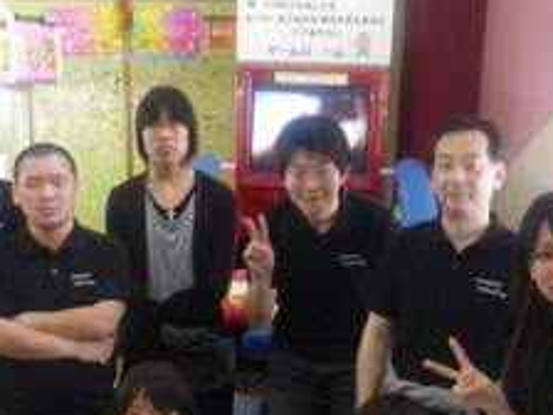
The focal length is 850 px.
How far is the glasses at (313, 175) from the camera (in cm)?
221.0
